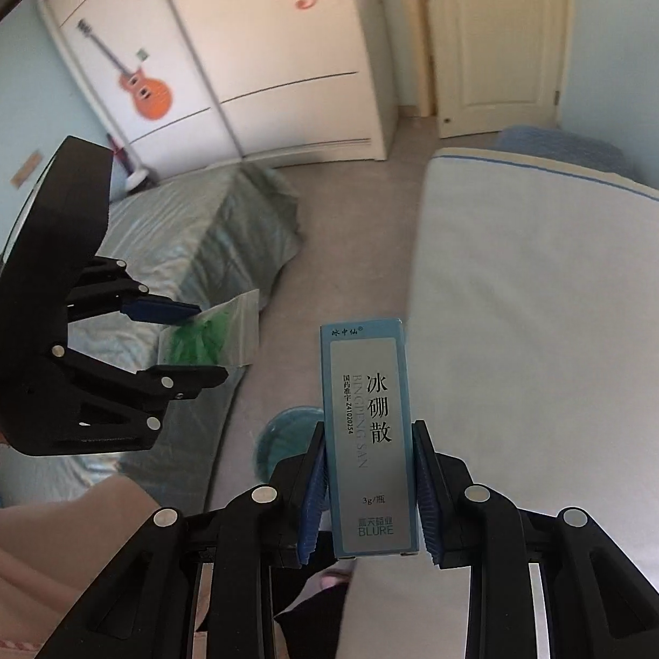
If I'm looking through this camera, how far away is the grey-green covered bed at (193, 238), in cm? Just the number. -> 76.2
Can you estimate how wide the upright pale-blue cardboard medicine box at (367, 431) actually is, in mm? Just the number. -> 29
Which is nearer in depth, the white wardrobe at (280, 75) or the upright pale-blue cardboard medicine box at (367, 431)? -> upright pale-blue cardboard medicine box
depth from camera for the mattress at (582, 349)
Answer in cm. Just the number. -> 21.3
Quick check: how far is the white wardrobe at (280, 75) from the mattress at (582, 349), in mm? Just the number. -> 1585
